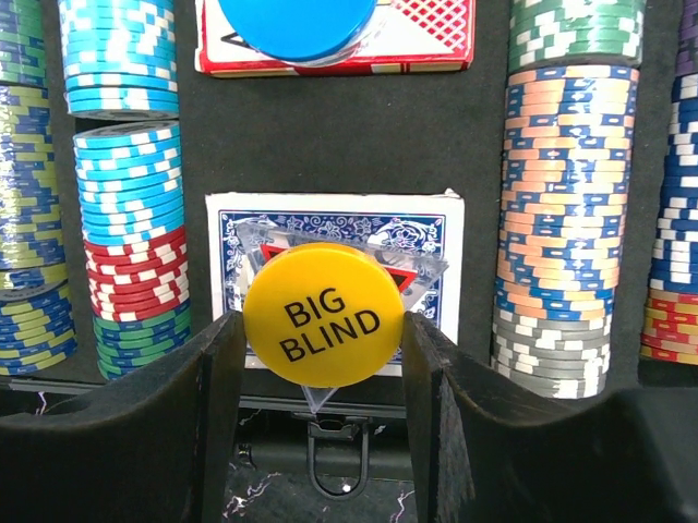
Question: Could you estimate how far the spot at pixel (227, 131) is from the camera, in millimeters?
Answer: 169

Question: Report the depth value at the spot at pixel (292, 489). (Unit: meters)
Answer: 0.25

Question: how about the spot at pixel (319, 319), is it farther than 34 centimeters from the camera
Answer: No.

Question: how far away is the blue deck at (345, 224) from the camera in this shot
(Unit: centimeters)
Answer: 16

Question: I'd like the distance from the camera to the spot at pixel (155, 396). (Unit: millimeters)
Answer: 78

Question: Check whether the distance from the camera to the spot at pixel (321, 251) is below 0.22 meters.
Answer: Yes.

